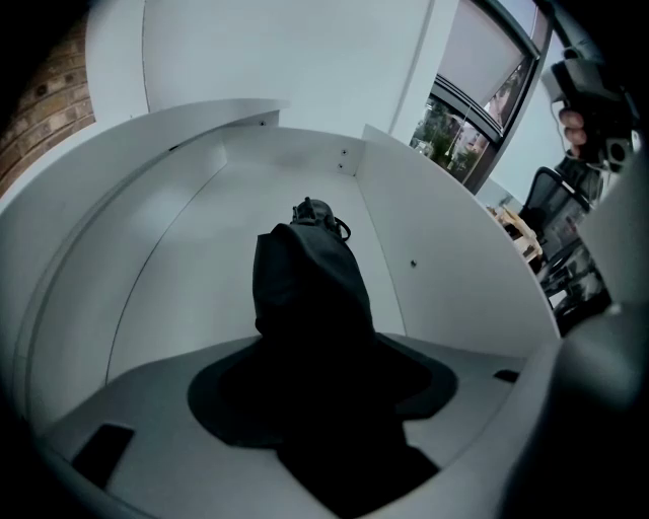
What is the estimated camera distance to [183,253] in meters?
0.13

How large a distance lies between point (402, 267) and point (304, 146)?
0.925ft

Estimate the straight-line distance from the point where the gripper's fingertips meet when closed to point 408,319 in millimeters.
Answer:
74

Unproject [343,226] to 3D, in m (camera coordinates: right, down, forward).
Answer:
(0.025, -0.044, 0.199)

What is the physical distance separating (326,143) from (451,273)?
30.2 centimetres

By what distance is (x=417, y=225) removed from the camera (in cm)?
12.9

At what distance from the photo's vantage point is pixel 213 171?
0.749 ft

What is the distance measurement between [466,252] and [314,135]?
30.6 centimetres

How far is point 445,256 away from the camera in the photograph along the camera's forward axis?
96 mm

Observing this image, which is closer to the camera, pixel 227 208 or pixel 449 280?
pixel 449 280

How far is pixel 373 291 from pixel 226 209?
212 mm

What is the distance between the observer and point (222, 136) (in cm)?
22.4

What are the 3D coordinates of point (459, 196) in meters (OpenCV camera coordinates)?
(0.096, -0.045, 0.083)

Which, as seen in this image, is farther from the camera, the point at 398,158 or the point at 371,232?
the point at 371,232

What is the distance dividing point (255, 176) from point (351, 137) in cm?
19.8

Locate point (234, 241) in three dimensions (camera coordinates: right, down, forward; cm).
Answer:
(-9.9, -2.0, 15.4)

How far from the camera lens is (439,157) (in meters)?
1.10

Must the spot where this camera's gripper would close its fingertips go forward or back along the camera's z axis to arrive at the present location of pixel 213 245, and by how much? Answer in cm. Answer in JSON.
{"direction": "forward", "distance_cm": 3.6}

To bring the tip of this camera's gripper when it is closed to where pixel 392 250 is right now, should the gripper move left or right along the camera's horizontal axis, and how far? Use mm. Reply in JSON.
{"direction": "right", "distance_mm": 71}

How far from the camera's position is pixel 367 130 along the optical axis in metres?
0.25

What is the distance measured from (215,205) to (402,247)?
246mm

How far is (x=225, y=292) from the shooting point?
12.0 centimetres

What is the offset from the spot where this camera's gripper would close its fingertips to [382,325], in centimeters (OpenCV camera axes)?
(4.6, 0.8, 2.0)

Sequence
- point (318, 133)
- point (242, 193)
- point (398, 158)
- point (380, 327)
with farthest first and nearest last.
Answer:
point (318, 133)
point (242, 193)
point (398, 158)
point (380, 327)

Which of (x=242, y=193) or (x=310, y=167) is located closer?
(x=242, y=193)

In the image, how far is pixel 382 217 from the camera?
193 mm

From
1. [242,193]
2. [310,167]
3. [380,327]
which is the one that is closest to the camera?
[380,327]
